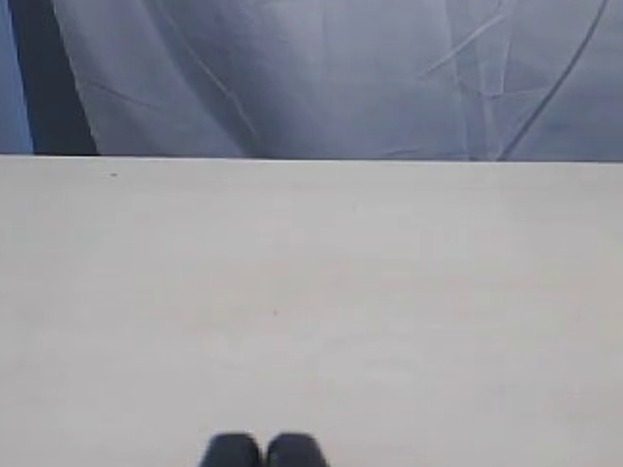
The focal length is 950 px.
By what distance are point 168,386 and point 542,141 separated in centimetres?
49.7

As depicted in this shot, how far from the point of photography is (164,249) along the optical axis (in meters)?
0.582

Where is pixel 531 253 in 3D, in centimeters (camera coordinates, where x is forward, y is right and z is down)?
(57.5, 13.0, 1.2)

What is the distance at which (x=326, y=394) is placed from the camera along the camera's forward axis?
17.85 inches

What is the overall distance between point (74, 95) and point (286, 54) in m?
0.281

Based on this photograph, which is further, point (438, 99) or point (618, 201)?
point (438, 99)

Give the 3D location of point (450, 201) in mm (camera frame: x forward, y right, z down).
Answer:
(639, 92, -21)

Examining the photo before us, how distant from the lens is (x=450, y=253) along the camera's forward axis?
57.5 cm

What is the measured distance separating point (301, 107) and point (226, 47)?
89 mm

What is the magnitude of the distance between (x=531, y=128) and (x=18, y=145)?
591 mm

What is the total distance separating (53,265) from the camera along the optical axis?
56.6 centimetres

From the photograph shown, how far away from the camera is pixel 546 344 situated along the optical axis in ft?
1.611

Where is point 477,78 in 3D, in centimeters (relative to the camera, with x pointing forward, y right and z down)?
(82.5, 14.1, -13.3)

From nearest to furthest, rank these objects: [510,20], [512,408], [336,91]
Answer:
[512,408] → [510,20] → [336,91]

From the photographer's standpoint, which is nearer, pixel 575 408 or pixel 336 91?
pixel 575 408

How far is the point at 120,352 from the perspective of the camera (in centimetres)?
48.4

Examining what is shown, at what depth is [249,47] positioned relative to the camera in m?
0.872

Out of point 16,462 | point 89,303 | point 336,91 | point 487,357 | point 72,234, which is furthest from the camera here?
point 336,91

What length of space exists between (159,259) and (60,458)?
179mm

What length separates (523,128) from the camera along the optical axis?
0.842m

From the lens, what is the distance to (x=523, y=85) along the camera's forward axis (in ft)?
2.697

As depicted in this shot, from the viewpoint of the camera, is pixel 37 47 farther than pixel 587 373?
Yes

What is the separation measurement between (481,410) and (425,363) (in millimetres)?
42
